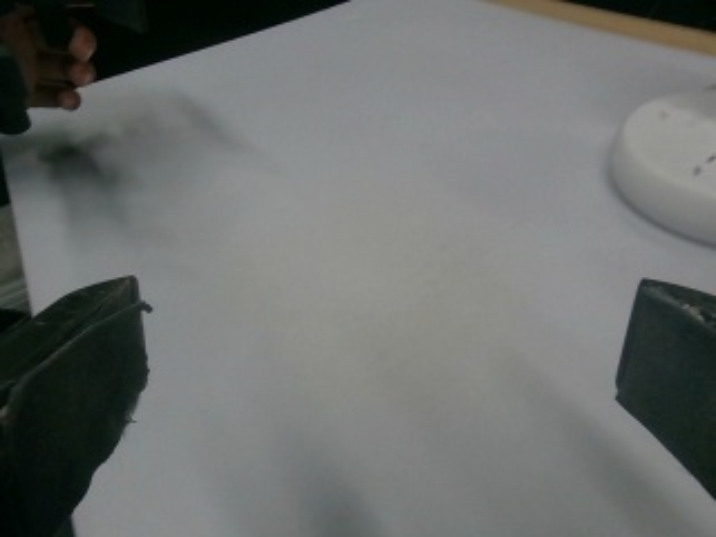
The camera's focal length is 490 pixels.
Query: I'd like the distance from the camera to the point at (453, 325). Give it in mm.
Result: 224 millimeters
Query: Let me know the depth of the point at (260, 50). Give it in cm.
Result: 49.9 centimeters
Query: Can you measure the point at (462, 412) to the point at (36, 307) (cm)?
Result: 22.5 centimeters
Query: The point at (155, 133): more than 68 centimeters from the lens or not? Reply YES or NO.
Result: NO
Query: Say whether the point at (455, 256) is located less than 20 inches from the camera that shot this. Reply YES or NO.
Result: YES
